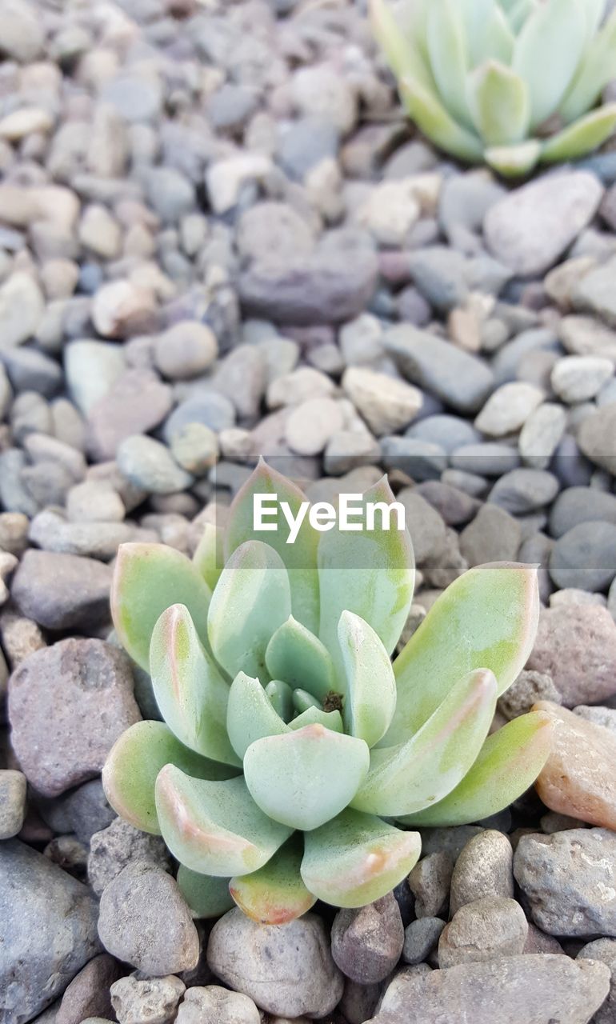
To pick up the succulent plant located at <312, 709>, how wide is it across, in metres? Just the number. 0.099
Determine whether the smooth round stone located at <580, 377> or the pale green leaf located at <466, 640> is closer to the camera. pale green leaf
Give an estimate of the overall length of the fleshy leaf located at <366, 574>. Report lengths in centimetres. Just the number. 4.7
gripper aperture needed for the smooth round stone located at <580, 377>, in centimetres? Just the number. 2.0
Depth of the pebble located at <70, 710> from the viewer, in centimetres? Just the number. 30.8
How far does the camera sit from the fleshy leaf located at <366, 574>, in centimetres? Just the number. 30.2
